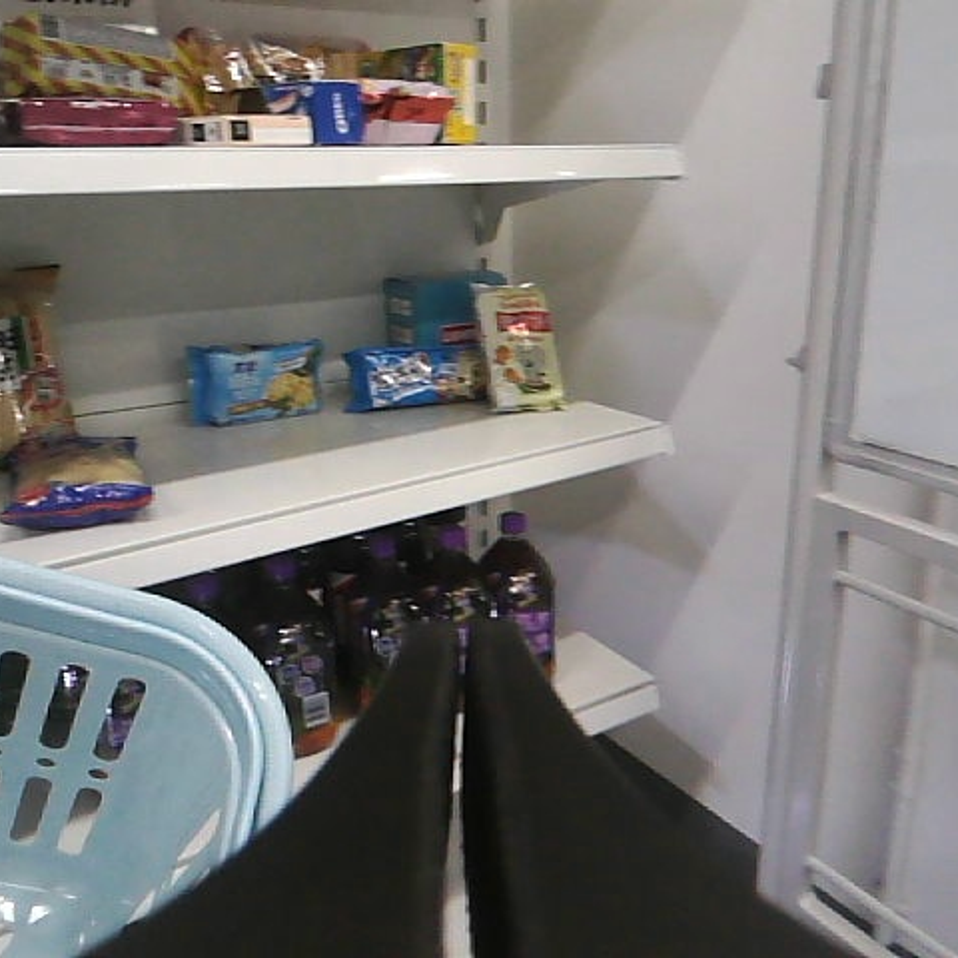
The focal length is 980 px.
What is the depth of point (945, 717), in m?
1.089
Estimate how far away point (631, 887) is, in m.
0.066
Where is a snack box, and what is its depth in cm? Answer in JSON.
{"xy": [246, 128], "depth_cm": 80.4}
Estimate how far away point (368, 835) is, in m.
0.073
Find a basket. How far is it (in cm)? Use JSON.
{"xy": [54, 743], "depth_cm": 31.7}
